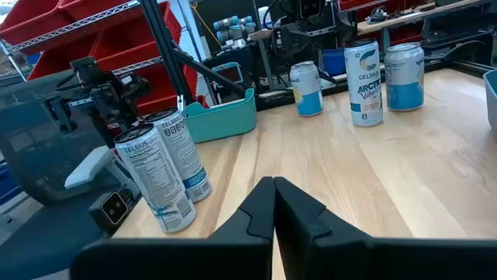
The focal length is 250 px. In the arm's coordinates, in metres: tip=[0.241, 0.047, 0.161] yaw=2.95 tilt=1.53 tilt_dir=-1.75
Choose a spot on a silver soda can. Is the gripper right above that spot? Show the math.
Silver soda can: pixel (361, 50)
Going straight down, the gripper lands: below the image
Error right in the image ≈ 0.183 m
Error up in the image ≈ 0.365 m
Image right, in the arm's axes = (cos(yaw), sin(yaw)) = (cos(2.95), sin(2.95)) = (-0.982, 0.190)
Image up, in the arm's axes = (-sin(yaw), cos(yaw)) = (-0.190, -0.982)
Move = error right * image right + error up * image up = 0.183 * (-0.982, 0.190) + 0.365 * (-0.190, -0.982) = (-0.249, -0.324) m
Goal = tip + move = (0.241, 0.047) + (-0.249, -0.324) = (-0.008, -0.277) m
Distance to move = sqrt((-0.249)^2 + (-0.324)^2) = 0.409 m
Lined up (within 0.02 m)? 0.409 >= 0.02, so no
